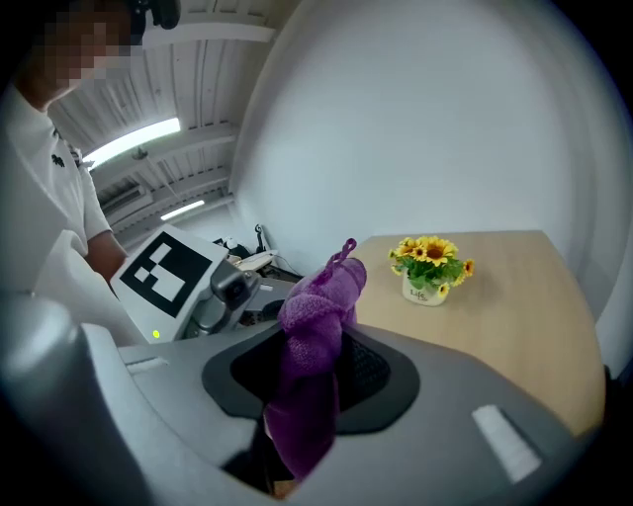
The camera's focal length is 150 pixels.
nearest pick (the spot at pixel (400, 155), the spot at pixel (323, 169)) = the spot at pixel (400, 155)
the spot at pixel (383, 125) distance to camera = 60.7 cm
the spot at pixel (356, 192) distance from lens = 94.9 cm
